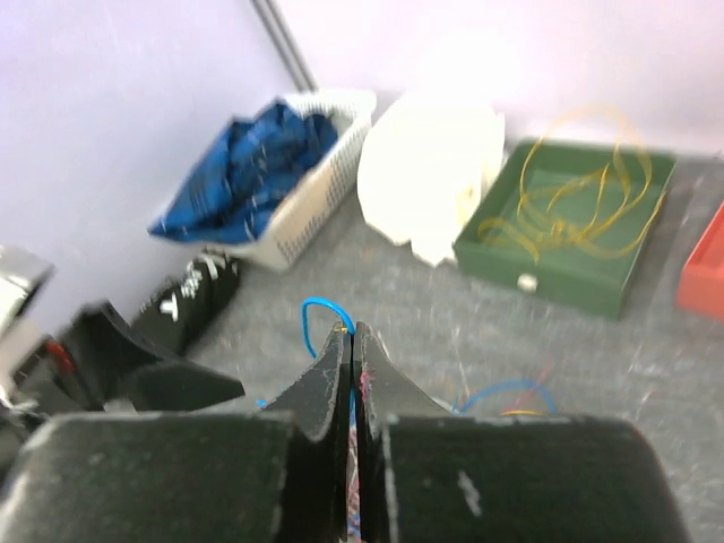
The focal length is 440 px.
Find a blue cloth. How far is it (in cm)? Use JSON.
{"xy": [260, 157], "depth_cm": 59.5}
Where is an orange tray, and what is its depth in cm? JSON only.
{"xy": [699, 294], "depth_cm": 41.3}
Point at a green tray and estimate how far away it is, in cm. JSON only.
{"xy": [574, 277], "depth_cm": 43.7}
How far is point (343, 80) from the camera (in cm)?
83.4
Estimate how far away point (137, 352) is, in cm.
31.3
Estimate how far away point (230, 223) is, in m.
0.598
